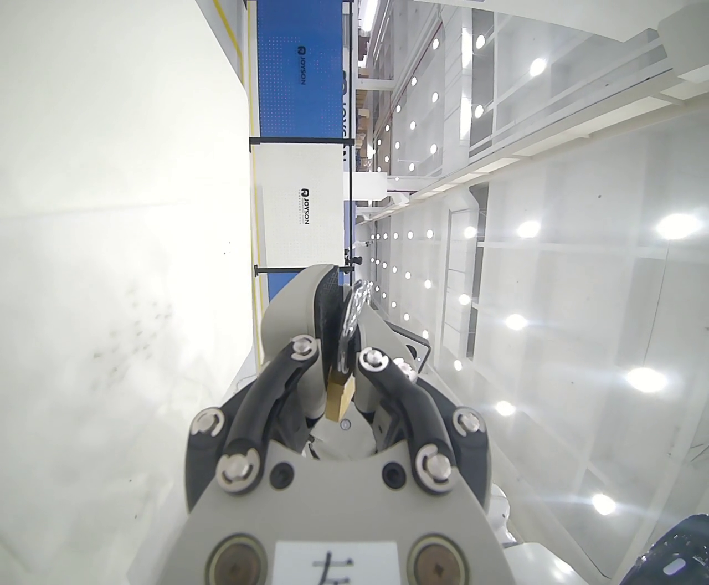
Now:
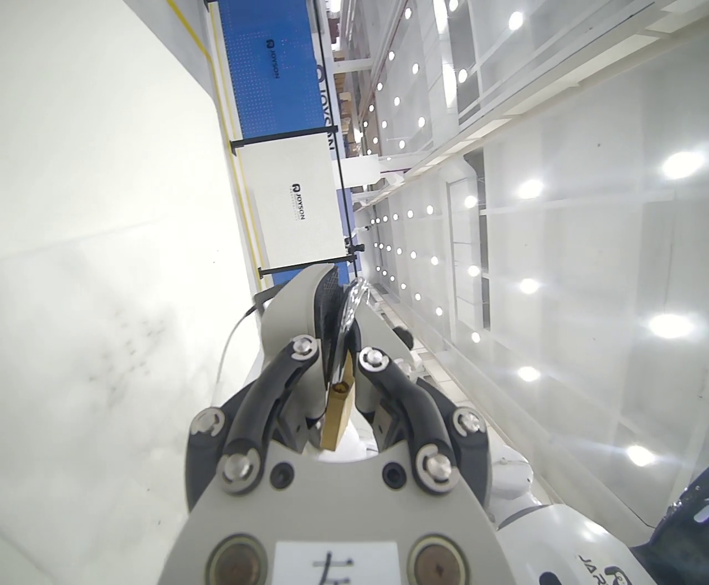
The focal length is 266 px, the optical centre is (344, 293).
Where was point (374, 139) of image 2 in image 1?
[386, 158]
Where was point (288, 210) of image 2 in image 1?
[293, 213]
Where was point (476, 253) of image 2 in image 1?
[469, 283]
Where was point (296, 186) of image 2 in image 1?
[305, 191]
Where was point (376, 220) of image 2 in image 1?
[377, 236]
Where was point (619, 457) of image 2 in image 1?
[583, 504]
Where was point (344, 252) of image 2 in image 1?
[342, 263]
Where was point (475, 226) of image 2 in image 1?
[471, 257]
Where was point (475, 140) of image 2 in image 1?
[482, 175]
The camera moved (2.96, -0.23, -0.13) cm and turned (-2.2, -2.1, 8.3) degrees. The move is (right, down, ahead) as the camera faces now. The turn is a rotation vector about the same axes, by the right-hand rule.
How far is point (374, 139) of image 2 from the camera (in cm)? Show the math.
Match in image 1: (386, 158)
Lens distortion: small
Corrected for the turn = (386, 158) rotated by (2.2, 2.1, -8.3) degrees = (376, 139)
Shift in x = 376 − 374 = 2 px, too small to triangulate
Estimated depth ≈ 729.8 cm
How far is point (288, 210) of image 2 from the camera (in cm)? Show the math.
Match in image 1: (293, 213)
Lens distortion: small
Corrected for the turn = (293, 213) rotated by (2.2, 2.1, -8.3) degrees = (291, 210)
Shift in x = 291 − 288 = 3 px, too small to triangulate
Estimated depth ≈ 284.4 cm
